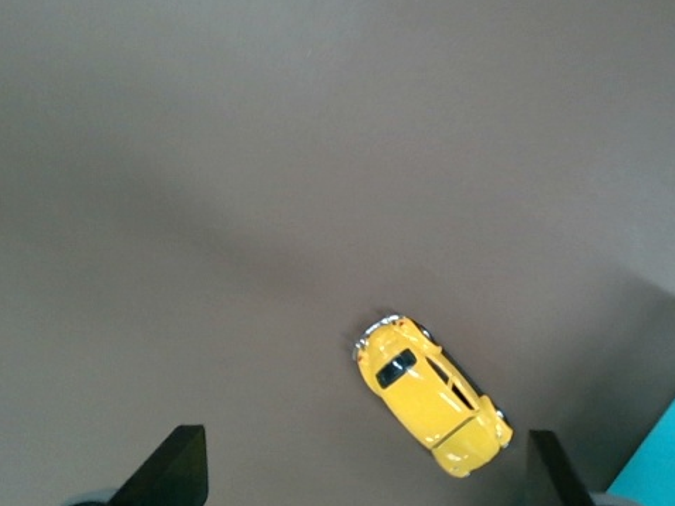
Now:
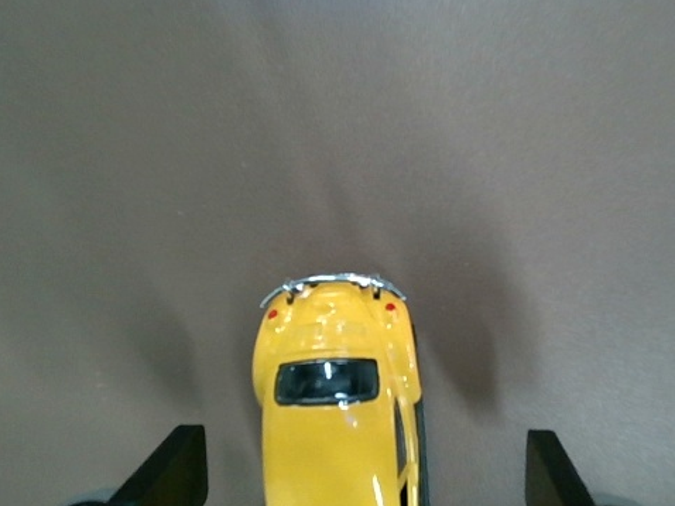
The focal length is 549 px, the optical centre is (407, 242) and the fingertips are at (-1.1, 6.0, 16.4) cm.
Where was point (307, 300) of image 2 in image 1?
[370, 344]
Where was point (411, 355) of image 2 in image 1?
[423, 337]
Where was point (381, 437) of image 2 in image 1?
[429, 375]
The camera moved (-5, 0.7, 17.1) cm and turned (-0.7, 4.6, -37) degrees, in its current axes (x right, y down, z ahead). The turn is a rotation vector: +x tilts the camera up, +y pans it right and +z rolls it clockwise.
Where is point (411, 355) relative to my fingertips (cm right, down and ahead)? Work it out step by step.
Same point in image 1: (423, 337)
Lens distortion: small
Without the rotation = (423, 337) rotated by (0.7, -4.6, 37) degrees = (323, 308)
Parallax in x = 323 − 411 = -88 px
Pixels from centre = 323 − 407 = -84 px
Depth = (focal length × move right − pixels from centre × move ahead) ÷ parallax = (549 × (-5) − (-84) × 17.1) ÷ (-88) = (-2745 − (-1436.4)) ÷ (-88) = -1308.6 ÷ (-88) = 14.9 cm
Right of the camera = (x − centre x) × depth ÷ focal length = (411 − 407) × 14.9 ÷ 549 = 0.1 cm
Down from the camera = (y − centre y) × depth ÷ focal length = (355 − 242) × 14.9 ÷ 549 = 3.1 cm
Offset = (right, down, depth) − fingertips = (0.1, 3.1, 14.9) − (-1.1, 6.0, 16.4) = (1.2, -2.9, -1.5) cm
Between the fingers? no
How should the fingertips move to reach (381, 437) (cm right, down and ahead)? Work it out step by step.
Same point in image 1: (429, 375)
Lens distortion: small
Without the rotation = (429, 375) rotated by (0.7, -4.6, 37) degrees = (305, 342)
Parallax in y = 342 − 437 = -95 px
Pixels from centre = 342 − 242 = 100 px
Depth = (focal length × move down − pixels from centre × move ahead) ÷ parallax = (549 × 0.7 − 100 × 17.1) ÷ (-95) = (384.3 − 1710) ÷ (-95) = -1325.7 ÷ (-95) = 14.0 cm
Right of the camera = (x − centre x) × depth ÷ focal length = (381 − 407) × 14.0 ÷ 549 = -0.7 cm
Down from the camera = (y − centre y) × depth ÷ focal length = (437 − 242) × 14.0 ÷ 549 = 5.0 cm
Offset = (right, down, depth) − fingertips = (-0.7, 5.0, 14.0) − (-1.1, 6.0, 16.4) = (0.4, -1.0, -2.4) cm
Between the fingers? maybe
